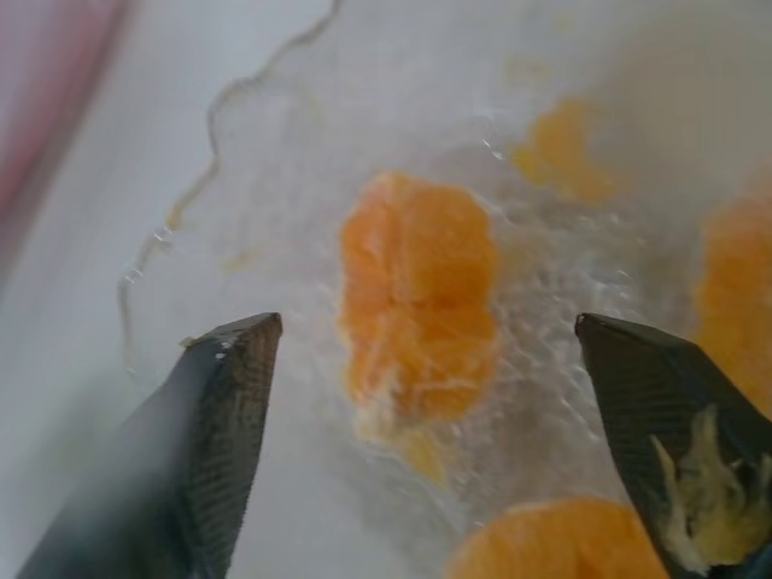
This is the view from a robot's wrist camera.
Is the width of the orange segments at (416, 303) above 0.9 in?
yes
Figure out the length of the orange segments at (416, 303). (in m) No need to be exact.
about 0.07 m
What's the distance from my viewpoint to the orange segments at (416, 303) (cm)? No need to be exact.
about 11 cm
